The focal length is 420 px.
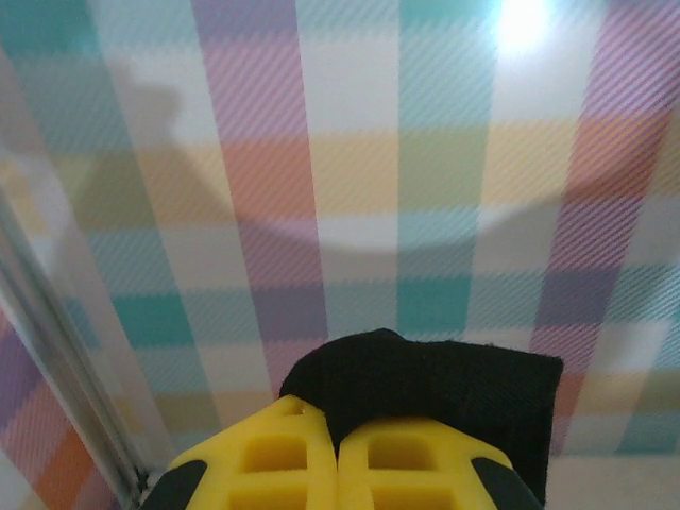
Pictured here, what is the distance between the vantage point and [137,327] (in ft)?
1.738

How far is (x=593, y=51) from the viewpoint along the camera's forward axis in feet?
1.199

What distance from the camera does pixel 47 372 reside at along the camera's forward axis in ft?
1.697

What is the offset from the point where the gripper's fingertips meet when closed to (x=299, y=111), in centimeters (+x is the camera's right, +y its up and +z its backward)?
(-3.4, 17.2, -30.0)

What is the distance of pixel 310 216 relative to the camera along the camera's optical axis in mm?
449

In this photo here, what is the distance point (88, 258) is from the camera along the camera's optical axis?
0.476 meters

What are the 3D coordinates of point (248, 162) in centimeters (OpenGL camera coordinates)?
(-8.6, 9.5, -41.8)

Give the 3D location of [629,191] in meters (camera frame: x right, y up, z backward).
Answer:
(0.310, 0.068, -0.433)

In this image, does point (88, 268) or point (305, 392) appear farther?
point (88, 268)

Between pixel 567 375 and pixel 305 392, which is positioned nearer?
pixel 305 392

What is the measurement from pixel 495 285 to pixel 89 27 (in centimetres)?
48.6

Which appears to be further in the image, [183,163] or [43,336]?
[43,336]

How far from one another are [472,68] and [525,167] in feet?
0.378

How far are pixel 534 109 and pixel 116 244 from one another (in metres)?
0.459

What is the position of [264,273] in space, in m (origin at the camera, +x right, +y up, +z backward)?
(-0.081, -0.020, -0.487)

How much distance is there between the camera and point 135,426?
2.066 ft

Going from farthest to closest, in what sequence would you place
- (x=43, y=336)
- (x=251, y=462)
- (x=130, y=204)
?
(x=43, y=336), (x=130, y=204), (x=251, y=462)

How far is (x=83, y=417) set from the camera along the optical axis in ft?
1.885

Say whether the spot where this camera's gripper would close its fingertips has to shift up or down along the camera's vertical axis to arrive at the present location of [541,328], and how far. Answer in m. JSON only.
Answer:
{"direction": "down", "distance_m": 0.057}

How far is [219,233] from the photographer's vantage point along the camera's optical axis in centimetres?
46.0

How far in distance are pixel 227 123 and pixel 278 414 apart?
0.369 m

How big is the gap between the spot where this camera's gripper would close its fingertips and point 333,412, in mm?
21

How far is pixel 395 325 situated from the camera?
1.731ft

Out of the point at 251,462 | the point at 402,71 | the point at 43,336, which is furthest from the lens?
the point at 43,336

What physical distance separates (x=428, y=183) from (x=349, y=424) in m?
0.384

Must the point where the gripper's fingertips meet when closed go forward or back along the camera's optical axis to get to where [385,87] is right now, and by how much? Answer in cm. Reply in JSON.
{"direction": "forward", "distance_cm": 28.9}

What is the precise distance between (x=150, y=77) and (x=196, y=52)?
0.049 meters
